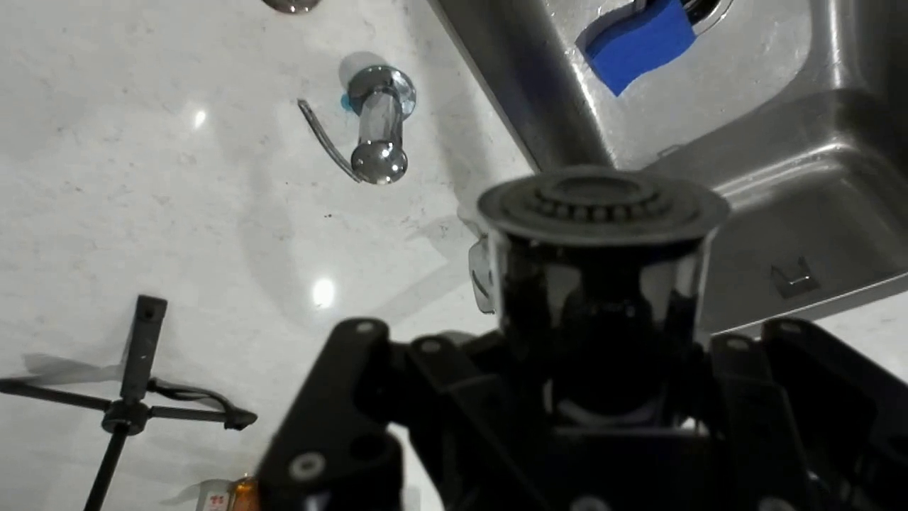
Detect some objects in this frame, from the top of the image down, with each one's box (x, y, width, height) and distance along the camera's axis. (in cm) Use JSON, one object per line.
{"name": "stainless steel sink", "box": [437, 0, 471, 333], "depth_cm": 73.1}
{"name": "blue sponge", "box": [586, 0, 110, 96], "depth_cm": 61.9}
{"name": "chrome faucet", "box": [298, 64, 118, 121], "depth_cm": 38.1}
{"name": "black tripod", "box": [0, 296, 258, 215], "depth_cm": 62.3}

